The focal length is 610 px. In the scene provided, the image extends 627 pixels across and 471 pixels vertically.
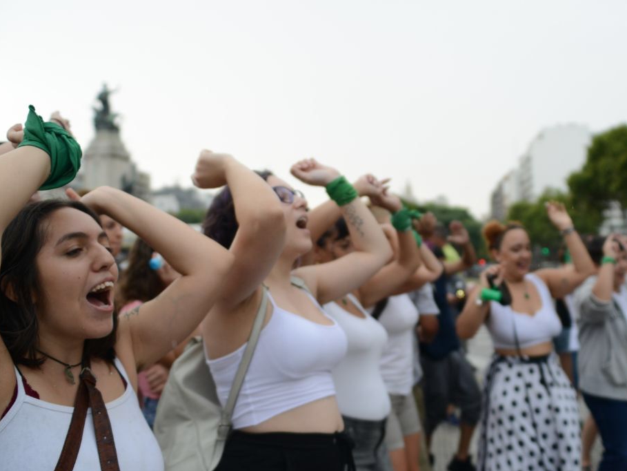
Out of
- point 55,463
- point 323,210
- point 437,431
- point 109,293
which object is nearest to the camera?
point 55,463

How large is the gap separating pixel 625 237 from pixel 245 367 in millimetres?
3678

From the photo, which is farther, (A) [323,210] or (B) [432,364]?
(B) [432,364]

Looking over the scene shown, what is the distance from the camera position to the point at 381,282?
151 inches

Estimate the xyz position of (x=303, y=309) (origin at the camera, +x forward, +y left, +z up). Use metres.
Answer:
(2.69, 0.04, -0.33)

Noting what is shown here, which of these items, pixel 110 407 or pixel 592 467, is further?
pixel 592 467

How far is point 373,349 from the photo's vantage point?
322 centimetres

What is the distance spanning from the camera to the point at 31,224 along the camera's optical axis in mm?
1707

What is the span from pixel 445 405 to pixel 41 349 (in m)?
4.76

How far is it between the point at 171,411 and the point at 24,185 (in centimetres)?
144

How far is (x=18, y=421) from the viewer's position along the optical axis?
149cm

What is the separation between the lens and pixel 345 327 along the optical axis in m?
3.13

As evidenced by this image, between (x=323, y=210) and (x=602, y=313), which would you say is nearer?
(x=323, y=210)

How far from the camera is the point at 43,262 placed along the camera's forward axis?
169 cm

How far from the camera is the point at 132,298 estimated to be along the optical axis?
3.90 m

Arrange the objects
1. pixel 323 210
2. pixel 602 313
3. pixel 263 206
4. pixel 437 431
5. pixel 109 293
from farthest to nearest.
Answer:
pixel 437 431, pixel 602 313, pixel 323 210, pixel 263 206, pixel 109 293

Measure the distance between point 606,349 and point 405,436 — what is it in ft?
5.38

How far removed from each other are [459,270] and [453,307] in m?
0.50

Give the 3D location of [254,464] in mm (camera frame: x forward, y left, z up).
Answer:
(2325, 220, -862)

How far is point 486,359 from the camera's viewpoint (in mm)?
11020

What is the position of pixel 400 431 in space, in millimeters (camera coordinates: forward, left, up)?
(3810, -551, -1233)

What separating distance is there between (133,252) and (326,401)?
77.5 inches

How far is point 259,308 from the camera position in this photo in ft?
8.09
